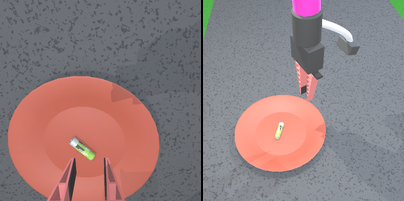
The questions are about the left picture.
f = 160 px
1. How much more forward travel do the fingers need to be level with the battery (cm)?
approximately 12.3 centimetres
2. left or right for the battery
left
